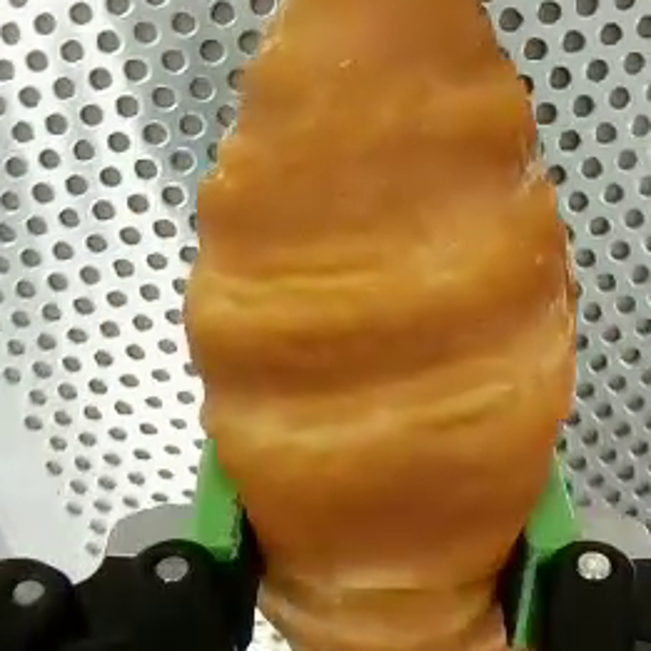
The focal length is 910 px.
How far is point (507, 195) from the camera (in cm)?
11.1
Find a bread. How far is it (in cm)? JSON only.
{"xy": [385, 318], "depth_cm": 10.5}
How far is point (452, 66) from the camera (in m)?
0.11
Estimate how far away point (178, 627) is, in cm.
8.9
